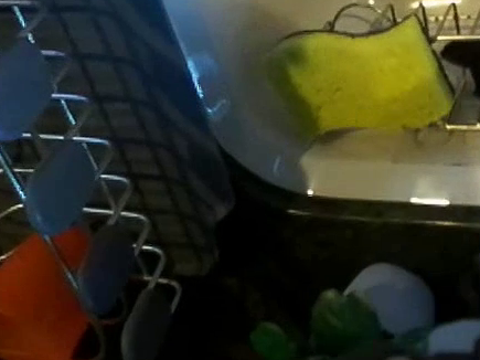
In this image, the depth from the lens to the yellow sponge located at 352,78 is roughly 53.8 cm.
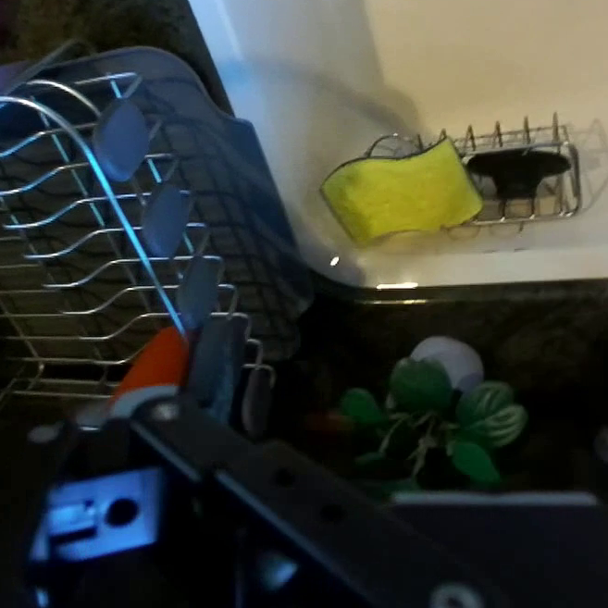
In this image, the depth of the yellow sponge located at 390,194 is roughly 56.9 cm.
